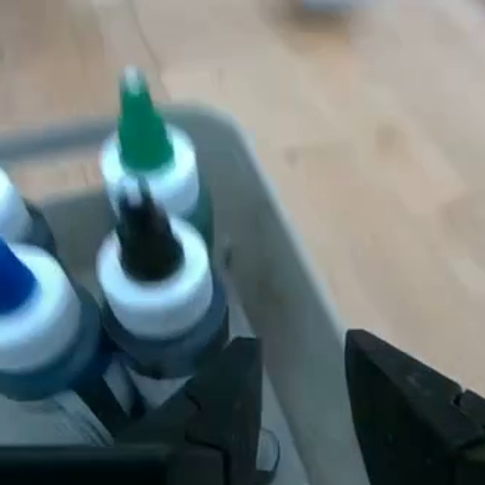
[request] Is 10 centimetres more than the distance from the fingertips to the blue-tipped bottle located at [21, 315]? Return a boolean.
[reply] True
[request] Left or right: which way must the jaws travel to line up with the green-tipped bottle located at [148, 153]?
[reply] Left
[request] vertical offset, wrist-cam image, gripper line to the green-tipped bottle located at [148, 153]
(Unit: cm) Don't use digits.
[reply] Four centimetres up
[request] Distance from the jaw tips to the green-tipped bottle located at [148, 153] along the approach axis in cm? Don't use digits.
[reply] Three centimetres
